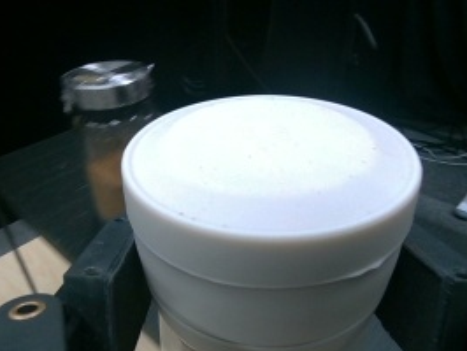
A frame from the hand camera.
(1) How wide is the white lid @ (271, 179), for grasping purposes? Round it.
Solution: Approx. 0.05 m.
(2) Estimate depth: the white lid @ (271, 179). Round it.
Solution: Approx. 0.07 m.
